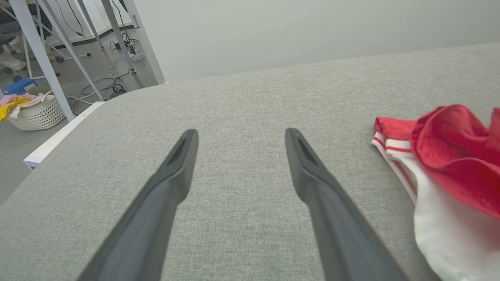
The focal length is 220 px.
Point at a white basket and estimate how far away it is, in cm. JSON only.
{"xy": [41, 115], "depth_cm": 109.0}
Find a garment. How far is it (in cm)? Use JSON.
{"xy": [3, 109], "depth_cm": 104.1}
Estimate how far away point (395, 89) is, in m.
0.272
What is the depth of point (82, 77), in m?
1.750
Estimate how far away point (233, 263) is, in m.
0.159
